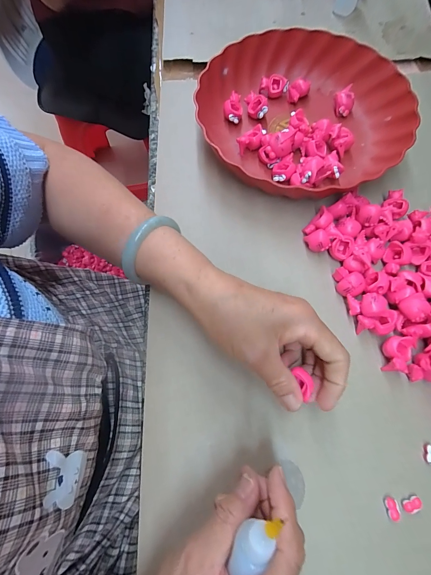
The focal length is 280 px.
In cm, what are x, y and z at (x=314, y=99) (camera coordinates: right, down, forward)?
(14.1, -26.8, 39.0)

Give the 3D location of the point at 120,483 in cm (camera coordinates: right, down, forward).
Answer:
(-9.7, 19.9, 28.5)

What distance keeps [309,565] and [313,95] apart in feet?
1.717

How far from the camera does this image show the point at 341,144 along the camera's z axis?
1.058 ft

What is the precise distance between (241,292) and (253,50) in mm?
353

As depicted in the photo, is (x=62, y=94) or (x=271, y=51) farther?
(x=62, y=94)

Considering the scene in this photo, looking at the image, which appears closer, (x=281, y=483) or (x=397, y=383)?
(x=281, y=483)

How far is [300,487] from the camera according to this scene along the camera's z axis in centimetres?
23.0

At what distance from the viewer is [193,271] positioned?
21.2 cm

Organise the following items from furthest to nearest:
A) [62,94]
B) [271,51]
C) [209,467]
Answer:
[62,94]
[271,51]
[209,467]

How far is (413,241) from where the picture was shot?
11.06 inches

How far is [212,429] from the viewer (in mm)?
247

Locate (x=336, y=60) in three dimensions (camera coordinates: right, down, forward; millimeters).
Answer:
(162, -305, 367)

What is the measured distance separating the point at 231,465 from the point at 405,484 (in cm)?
14.5

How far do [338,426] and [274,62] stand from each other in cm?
45.5

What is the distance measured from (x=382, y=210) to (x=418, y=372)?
6.24 inches

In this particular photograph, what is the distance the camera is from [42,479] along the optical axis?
0.168m

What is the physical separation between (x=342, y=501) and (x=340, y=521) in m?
0.014

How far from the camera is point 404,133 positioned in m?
0.306

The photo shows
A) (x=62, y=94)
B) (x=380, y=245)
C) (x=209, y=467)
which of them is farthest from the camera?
(x=62, y=94)

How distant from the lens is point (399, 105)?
32.9 centimetres

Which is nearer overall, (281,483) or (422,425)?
(281,483)

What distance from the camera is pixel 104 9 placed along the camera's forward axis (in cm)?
58.9
